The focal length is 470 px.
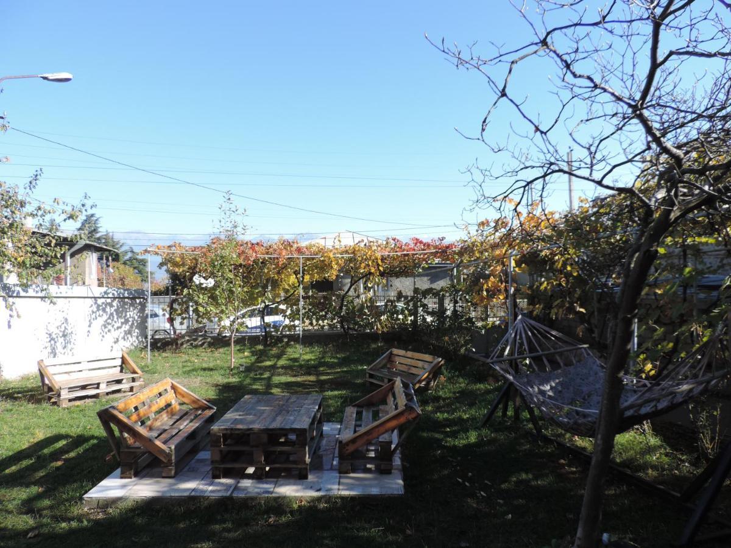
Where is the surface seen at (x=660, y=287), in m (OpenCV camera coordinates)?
(2.79, 0.12, 4.48)

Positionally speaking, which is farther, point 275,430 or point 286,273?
point 286,273

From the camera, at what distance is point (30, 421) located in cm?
581

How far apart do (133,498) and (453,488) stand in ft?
8.44

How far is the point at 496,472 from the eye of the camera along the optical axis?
14.1ft

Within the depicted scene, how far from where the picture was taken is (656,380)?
3.46 metres

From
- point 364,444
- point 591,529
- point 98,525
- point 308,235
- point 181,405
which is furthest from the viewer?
point 308,235

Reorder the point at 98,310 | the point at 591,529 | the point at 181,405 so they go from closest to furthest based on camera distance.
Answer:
the point at 591,529, the point at 181,405, the point at 98,310

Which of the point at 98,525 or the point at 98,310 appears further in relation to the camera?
the point at 98,310

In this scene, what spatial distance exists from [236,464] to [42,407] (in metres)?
4.04

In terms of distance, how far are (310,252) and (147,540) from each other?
29.3 feet

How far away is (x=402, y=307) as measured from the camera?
37.9 ft

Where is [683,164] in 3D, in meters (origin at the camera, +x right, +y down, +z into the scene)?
(1.64, -0.56, 2.45)

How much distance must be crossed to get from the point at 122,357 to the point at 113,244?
44563mm

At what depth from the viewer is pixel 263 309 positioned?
12.1 meters

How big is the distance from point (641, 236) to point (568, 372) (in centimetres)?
288

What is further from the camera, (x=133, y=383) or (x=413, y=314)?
(x=413, y=314)

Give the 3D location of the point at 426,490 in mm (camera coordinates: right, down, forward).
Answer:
(510, 1805, 3953)

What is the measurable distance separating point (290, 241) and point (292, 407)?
776 cm

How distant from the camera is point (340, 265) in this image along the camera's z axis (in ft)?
39.0

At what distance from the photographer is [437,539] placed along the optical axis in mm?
3227

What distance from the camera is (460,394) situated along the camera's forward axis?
6918 millimetres

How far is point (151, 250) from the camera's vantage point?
11.1m
